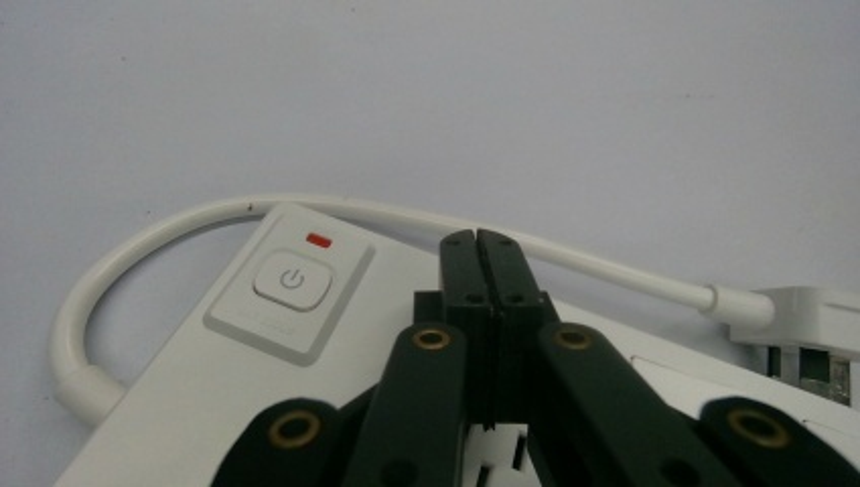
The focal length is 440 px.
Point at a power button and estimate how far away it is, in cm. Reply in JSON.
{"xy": [295, 279], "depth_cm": 11.1}
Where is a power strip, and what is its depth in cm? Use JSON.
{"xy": [284, 335], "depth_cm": 10.2}
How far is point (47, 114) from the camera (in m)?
0.17
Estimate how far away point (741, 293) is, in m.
0.13
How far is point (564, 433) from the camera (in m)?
0.06
